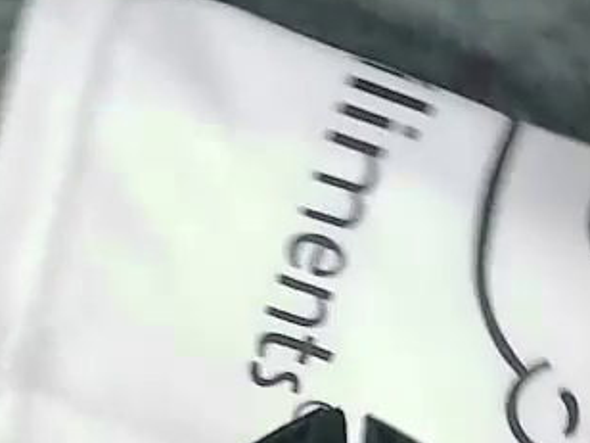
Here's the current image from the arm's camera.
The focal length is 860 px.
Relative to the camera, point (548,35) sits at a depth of 20 cm.
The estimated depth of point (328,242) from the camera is 20 cm.
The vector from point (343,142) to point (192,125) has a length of 3 cm.
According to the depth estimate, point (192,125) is 20 cm from the camera.
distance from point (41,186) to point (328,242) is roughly 7 cm
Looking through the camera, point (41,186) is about 21 cm away.
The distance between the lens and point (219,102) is 20 cm.
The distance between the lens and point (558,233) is 19 cm.
